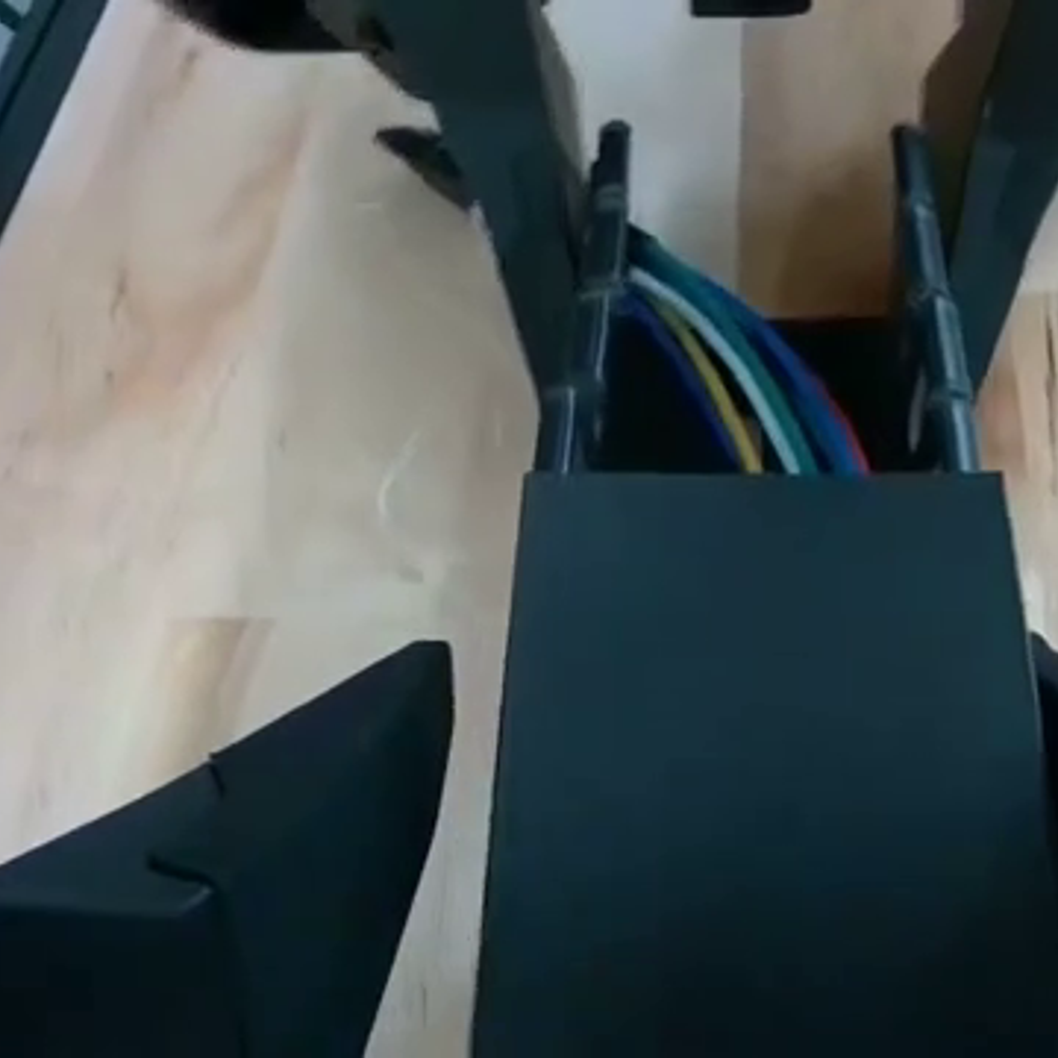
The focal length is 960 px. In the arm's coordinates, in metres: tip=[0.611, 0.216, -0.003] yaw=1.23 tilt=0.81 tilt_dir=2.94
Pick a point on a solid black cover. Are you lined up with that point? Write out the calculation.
Solid black cover: at (762, 768)
Going straight down, the gripper lands at: (752, 692)
Error right in the picture ~ 0.002 m
Error up in the picture ~ -0.014 m
Picture right, in the arm's axes = (cos(yaw), sin(yaw)) = (cos(1.23), sin(1.23)) = (0.334, 0.942)
Picture up, in the arm's axes = (-sin(yaw), cos(yaw)) = (-0.942, 0.334)
Move = error right * picture right + error up * picture up = 0.002 * (0.334, 0.942) + (-0.014) * (-0.942, 0.334) = (0.014, -0.003) m
Goal = tip + move = (0.611, 0.216) + (0.014, -0.003) = (0.625, 0.213) m
Distance to move = sqrt(0.014**2 + (-0.003)**2) = 0.014 m
Lined up (within 0.02 m)? 0.014 < 0.02, so yes
